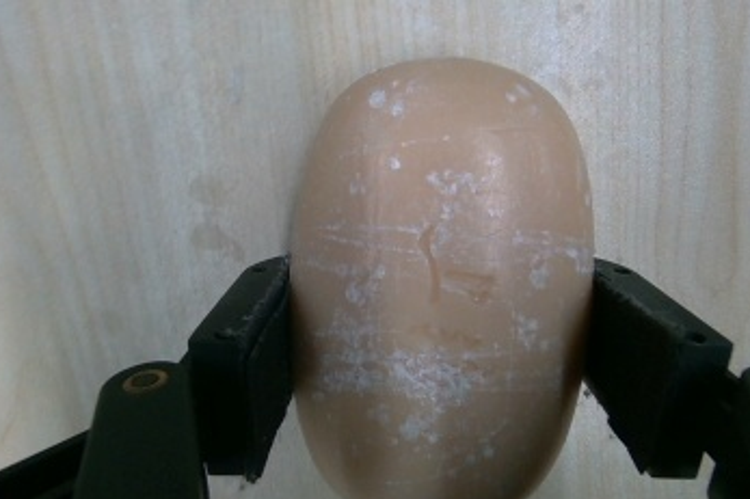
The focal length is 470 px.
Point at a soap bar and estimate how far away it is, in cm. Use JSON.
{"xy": [442, 232], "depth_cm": 7.1}
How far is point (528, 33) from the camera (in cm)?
10.3
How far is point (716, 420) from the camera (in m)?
0.067
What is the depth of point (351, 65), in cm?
10.4
